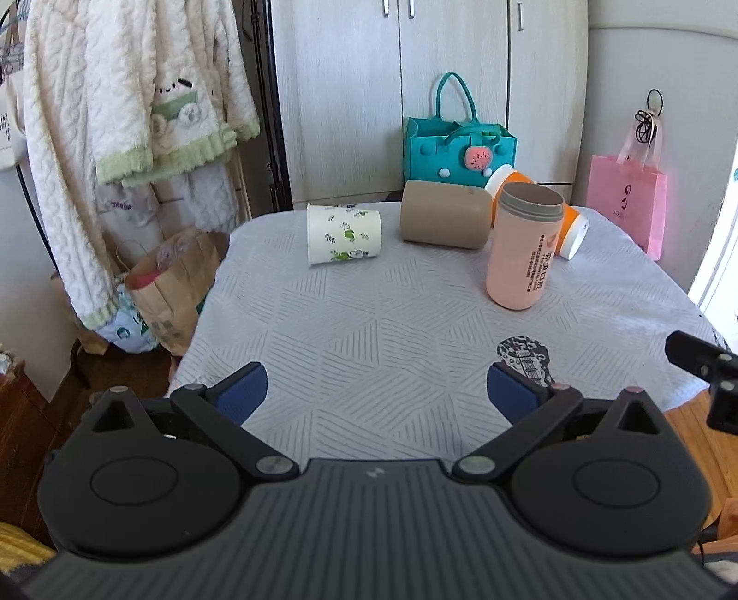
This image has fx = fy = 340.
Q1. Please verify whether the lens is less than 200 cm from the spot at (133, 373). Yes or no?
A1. yes

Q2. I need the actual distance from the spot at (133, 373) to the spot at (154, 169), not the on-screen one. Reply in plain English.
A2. It comes to 88.0 cm.

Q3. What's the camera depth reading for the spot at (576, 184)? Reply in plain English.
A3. About 113.5 cm.

